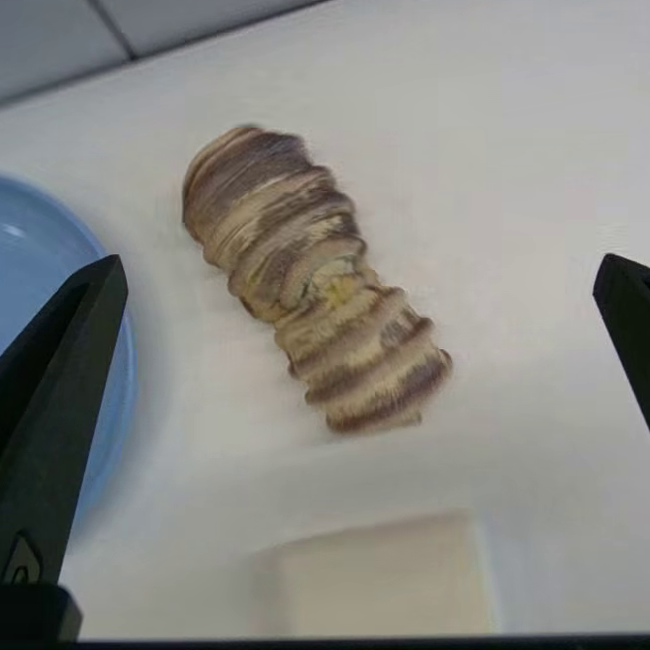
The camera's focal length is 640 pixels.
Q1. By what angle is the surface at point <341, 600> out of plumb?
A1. approx. 89 deg

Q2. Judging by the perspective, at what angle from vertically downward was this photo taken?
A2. approx. 10 deg

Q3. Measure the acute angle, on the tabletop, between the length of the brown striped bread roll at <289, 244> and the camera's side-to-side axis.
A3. approx. 54 deg

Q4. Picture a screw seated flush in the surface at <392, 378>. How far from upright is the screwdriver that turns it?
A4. approx. 20 deg

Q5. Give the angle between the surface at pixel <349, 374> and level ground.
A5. approx. 21 deg

